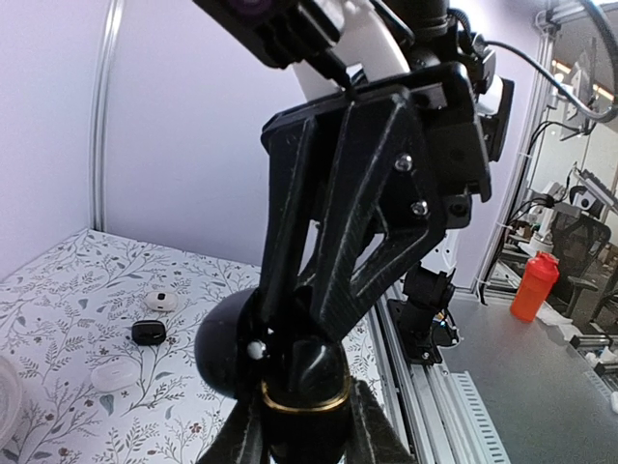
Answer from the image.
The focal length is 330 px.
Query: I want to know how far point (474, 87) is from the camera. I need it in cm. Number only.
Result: 20.5
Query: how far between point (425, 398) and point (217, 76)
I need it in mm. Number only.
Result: 723
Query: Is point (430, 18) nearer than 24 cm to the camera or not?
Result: yes
